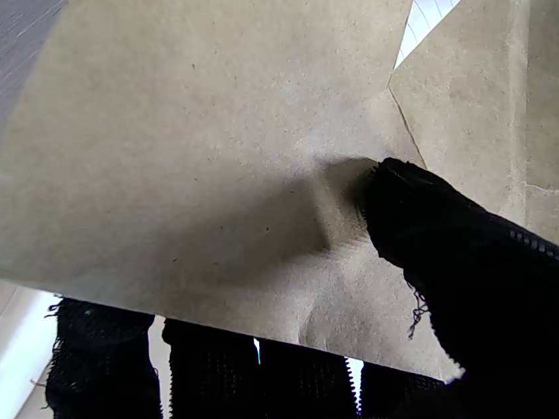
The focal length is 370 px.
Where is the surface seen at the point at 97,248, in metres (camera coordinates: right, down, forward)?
(-0.037, 0.008, 0.076)

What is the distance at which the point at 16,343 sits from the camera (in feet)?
1.488

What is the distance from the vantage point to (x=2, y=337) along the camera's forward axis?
45.3 cm

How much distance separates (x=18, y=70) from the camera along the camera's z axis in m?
0.274

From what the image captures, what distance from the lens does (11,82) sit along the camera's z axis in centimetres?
27.5

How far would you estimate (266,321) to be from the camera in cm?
9.2

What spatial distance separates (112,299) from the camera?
0.078 m

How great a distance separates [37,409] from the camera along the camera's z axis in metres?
0.447

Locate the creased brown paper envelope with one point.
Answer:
(202,169)

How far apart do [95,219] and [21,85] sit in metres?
0.280

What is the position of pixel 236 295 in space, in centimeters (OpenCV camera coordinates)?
(-1.0, 2.1, 9.0)

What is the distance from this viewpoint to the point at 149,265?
0.081 m
